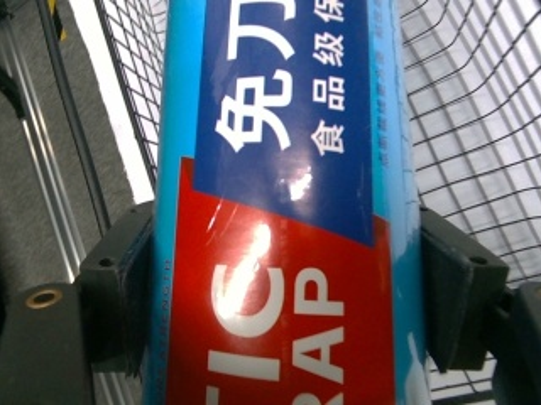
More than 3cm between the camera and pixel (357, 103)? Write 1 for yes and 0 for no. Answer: 1
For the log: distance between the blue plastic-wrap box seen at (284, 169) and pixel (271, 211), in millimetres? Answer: About 8mm
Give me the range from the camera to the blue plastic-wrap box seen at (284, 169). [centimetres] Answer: About 6cm
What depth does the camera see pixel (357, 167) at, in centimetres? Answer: About 7cm
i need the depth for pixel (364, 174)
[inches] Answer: About 3in
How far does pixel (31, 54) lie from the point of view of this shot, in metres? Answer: About 0.91m
